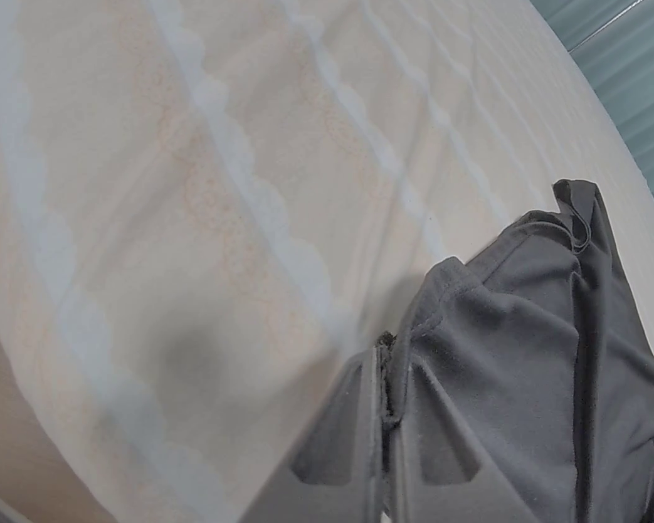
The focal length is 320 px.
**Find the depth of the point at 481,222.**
19.4cm

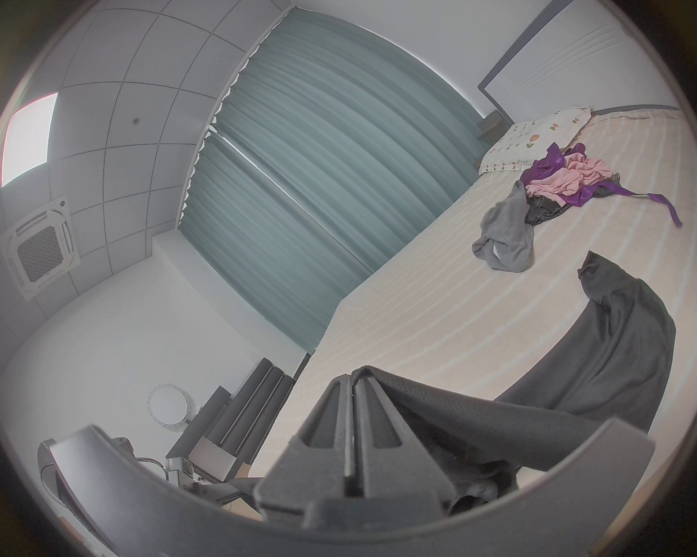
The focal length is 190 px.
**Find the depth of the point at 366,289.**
131.6cm

